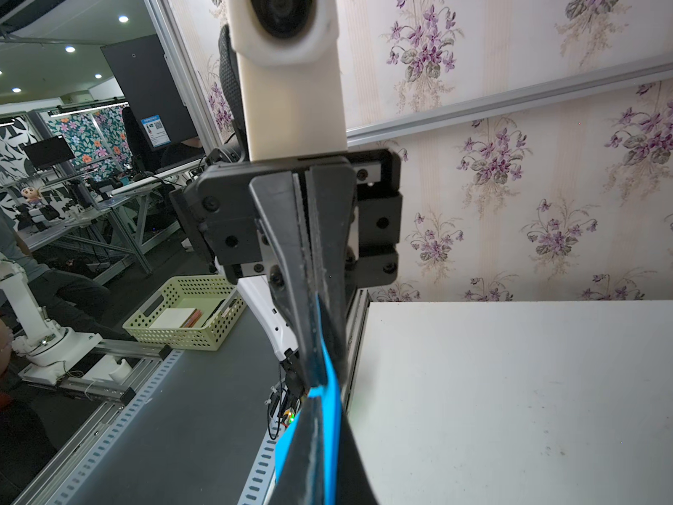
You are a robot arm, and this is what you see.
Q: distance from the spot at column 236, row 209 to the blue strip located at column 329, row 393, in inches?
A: About 3.5 inches.
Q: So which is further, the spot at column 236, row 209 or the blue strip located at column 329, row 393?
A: The spot at column 236, row 209.
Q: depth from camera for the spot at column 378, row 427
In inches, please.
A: About 18.9 inches.
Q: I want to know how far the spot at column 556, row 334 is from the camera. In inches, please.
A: About 22.1 inches.
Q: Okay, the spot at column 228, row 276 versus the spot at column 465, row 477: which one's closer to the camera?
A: The spot at column 228, row 276.
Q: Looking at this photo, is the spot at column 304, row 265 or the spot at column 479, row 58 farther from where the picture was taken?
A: The spot at column 479, row 58.
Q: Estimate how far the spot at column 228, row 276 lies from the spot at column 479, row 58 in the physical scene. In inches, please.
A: About 21.6 inches.
